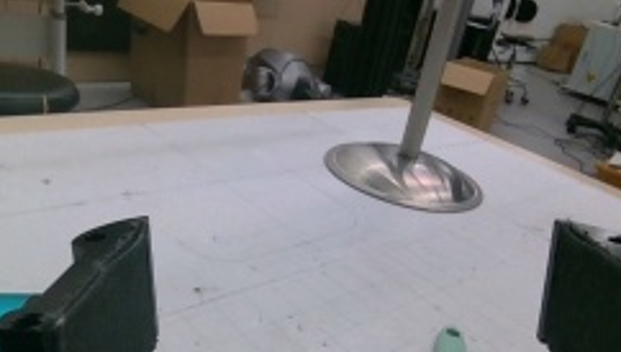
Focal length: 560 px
[INFO] 3D dist the spot at 363,193 to the spot at 196,14: 189.9cm
[INFO] camera-to-spot at 47,16 distance: 190.0cm
[INFO] the spot at 609,258 depth from viewpoint: 8.6cm
[INFO] which nearer the spot at 32,265 or the spot at 170,60: The spot at 32,265
[INFO] the spot at 373,104 distance from the spot at 609,258: 69.9cm
[INFO] lens-to-spot at 363,193 distance: 46.4cm
[INFO] the spot at 196,14 or the spot at 373,104 farther away: The spot at 196,14
